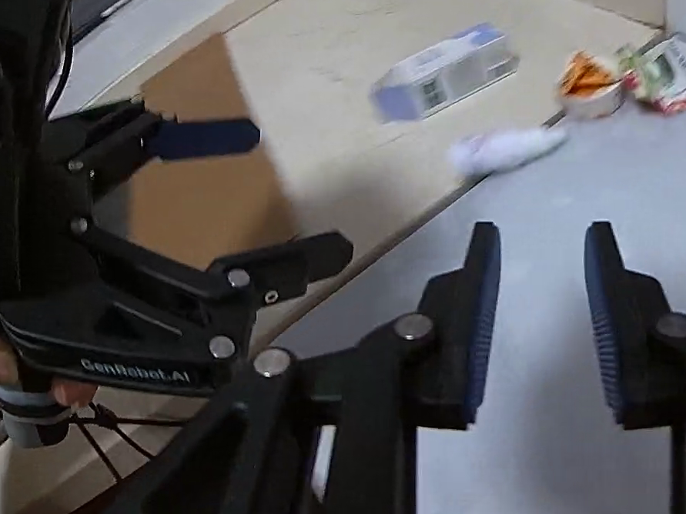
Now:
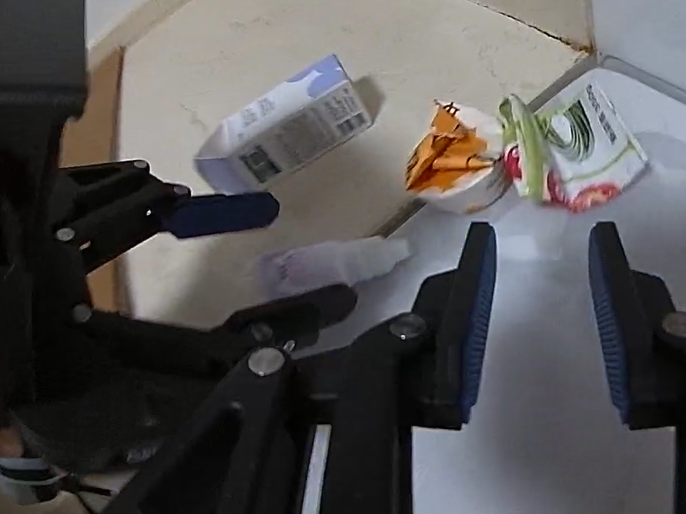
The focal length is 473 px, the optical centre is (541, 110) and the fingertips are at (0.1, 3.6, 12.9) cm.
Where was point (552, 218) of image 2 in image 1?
[651, 122]
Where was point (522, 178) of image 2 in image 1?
[640, 86]
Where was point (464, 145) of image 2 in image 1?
[597, 72]
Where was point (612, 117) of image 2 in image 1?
out of view
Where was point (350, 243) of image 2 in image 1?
[522, 131]
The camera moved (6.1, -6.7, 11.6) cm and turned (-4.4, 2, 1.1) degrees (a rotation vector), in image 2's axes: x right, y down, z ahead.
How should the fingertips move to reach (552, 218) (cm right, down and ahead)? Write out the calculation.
In image 1: (651, 122)
Lens distortion: small
With the camera's turn undone = (651, 122) rotated by (4.4, -2, -1.1) degrees = (634, 84)
Parallax in y = 84 - 218 = -134 px
Pixels from centre = 84 - 110 = -26 px
Depth = (focal length × move down - pixels from centre × move ahead) / parallax = (473 × (-6.7) - (-26) × 11.6) / (-134) = (-3169.1 - (-301.6)) / (-134) = -2867.5 / (-134) = 21.4 cm
Right of the camera = (x - centre x) × depth / focal length = (552 - 541) × 21.4 / 473 = 0.5 cm
Down from the camera = (y - centre y) × depth / focal length = (218 - 110) × 21.4 / 473 = 4.9 cm
From the fingertips = (right, down, depth) - fingertips = (0.5, 4.9, 21.4) - (0.1, 3.6, 12.9) = (0.4, 1.3, 8.5) cm
Is that point where the fingertips would close? no
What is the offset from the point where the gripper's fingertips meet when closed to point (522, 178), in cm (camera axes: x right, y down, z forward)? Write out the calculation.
In image 1: (640, 86)
Lens distortion: small
With the camera's turn undone = (640, 86) rotated by (4.4, -2, -1.1) degrees = (623, 48)
Parallax in y = 48 - 178 = -130 px
Pixels from centre = 48 - 110 = -62 px
Depth = (focal length × move down - pixels from centre × move ahead) / parallax = (473 × (-6.7) - (-62) × 11.6) / (-130) = (-3169.1 - (-719.2)) / (-130) = -2449.9 / (-130) = 18.8 cm
Right of the camera = (x - centre x) × depth / focal length = (522 - 541) × 18.8 / 473 = -0.8 cm
Down from the camera = (y - centre y) × depth / focal length = (178 - 110) × 18.8 / 473 = 2.7 cm
From the fingertips = (right, down, depth) - fingertips = (-0.8, 2.7, 18.8) - (0.1, 3.6, 12.9) = (-0.9, -0.9, 5.9) cm
Is that point where the fingertips would close? no
